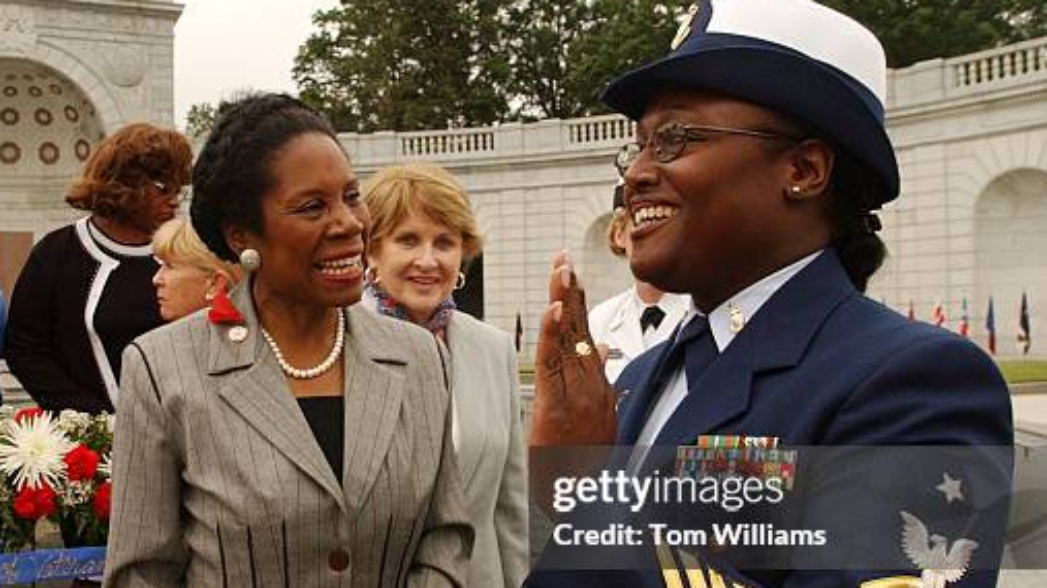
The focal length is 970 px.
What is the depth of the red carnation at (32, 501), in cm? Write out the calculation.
Opposite edges: (13, 503), (56, 504)
Real span ~ 12.8 cm
Apparent span = sqrt((56 - 13)**2 + (504 - 503)**2) = 43 px
Distance = focal length * real span / apparent span = 970 * 12.8 / 43 = 288.7 cm
